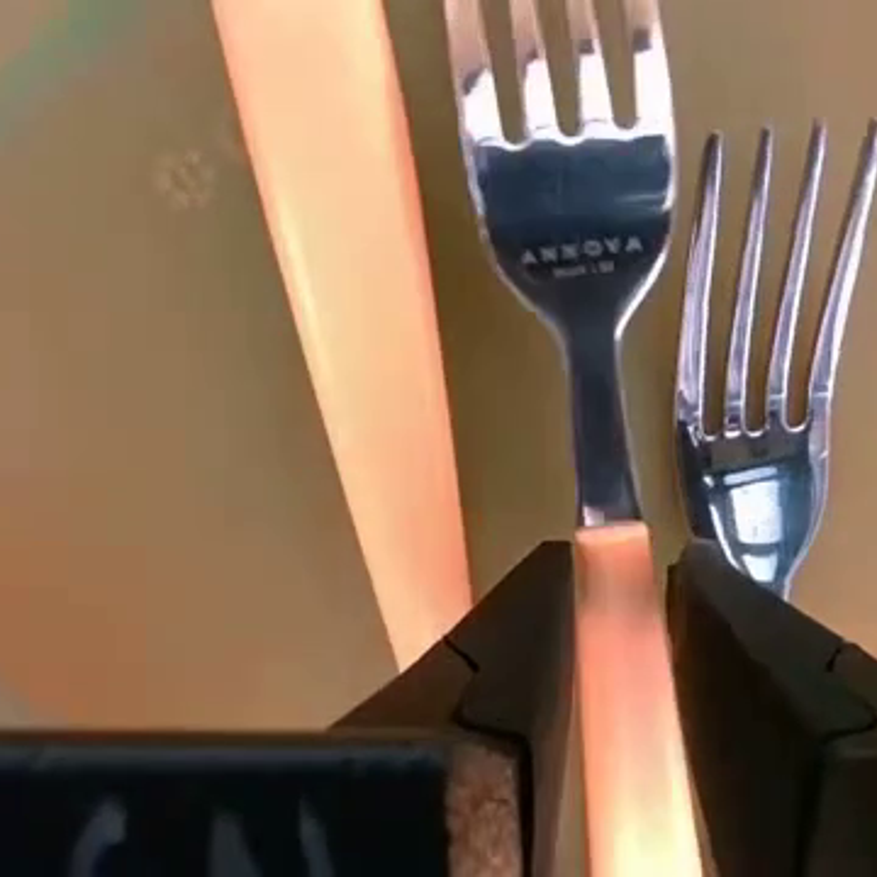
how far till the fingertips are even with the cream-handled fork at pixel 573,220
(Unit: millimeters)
About 5 mm along the axis.

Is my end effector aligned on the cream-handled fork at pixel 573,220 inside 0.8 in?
No

